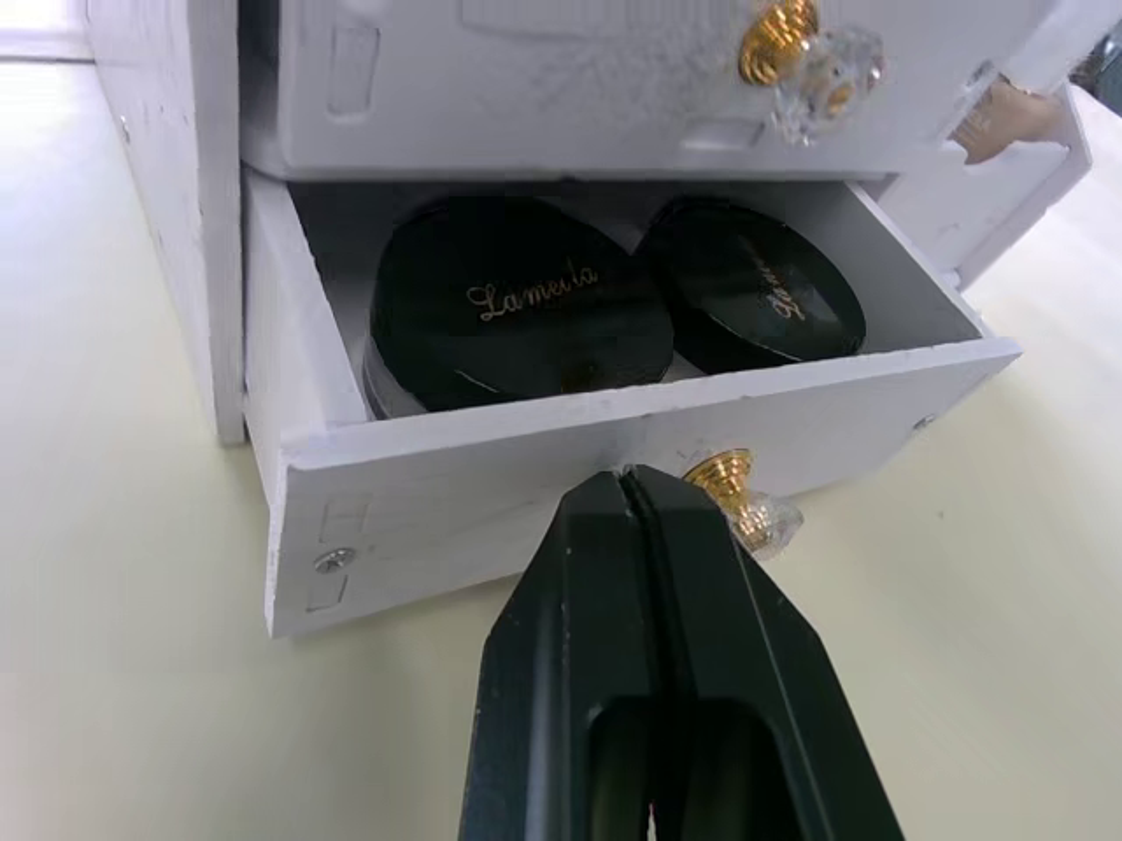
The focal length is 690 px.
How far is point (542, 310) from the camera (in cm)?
11.4
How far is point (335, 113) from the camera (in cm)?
8.3
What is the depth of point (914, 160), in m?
0.148
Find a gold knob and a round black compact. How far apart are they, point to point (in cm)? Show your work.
Gold knob: at (777, 39), depth ≈ 9.9 cm
Round black compact: at (504, 298), depth ≈ 11.3 cm
Gap in the image plane ≈ 5.4 cm
Depth gap = 11.3 - 9.9 = 1.4 cm
Total distance = sqrt(gap in the image plane^2 + depth gap^2) = sqrt(5.4^2 + 1.4^2) = 5.6 cm
